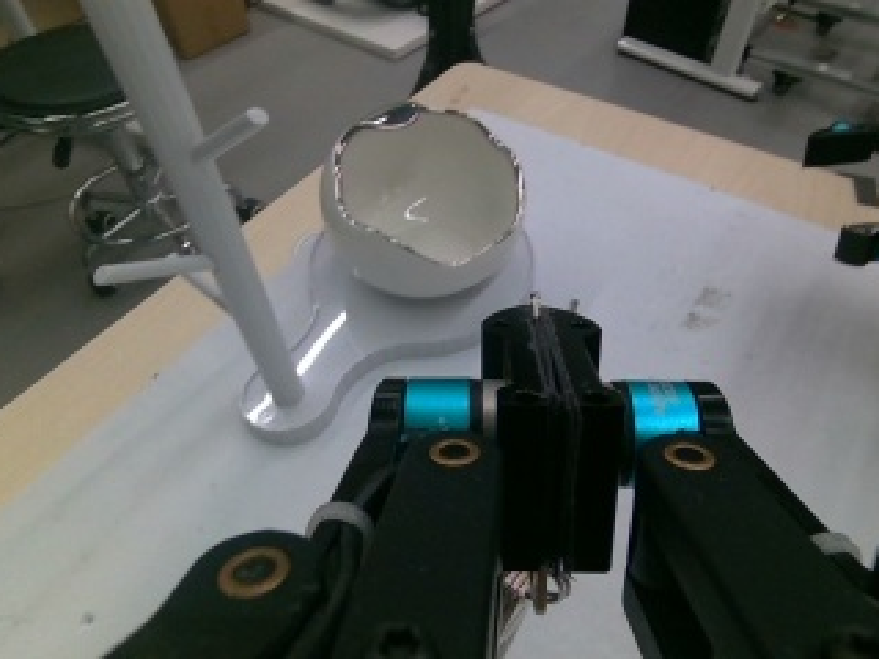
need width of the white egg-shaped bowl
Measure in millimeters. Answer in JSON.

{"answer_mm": 133}

